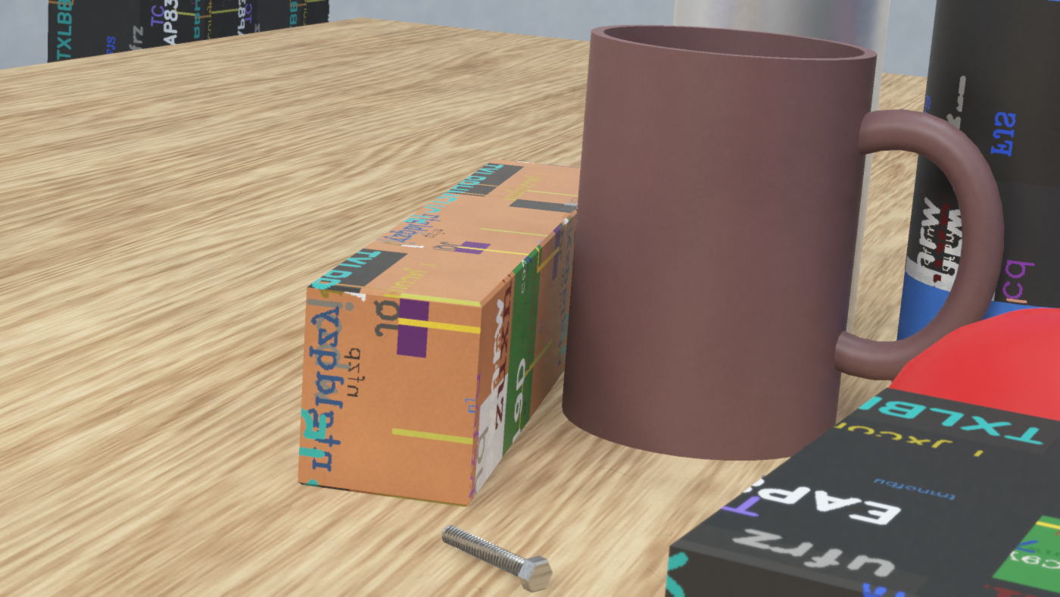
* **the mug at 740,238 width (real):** 104 millimeters
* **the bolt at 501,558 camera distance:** 385 millimeters
